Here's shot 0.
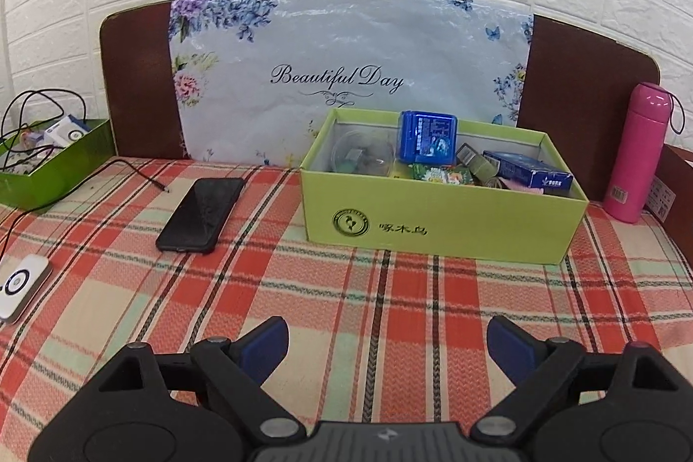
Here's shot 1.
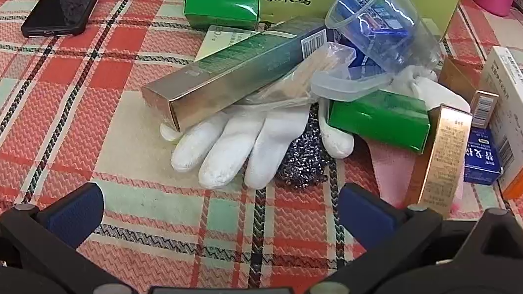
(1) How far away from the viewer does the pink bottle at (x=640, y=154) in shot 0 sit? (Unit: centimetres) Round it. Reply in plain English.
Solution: The depth is 40 centimetres.
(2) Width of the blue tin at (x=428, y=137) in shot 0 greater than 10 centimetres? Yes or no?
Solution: No.
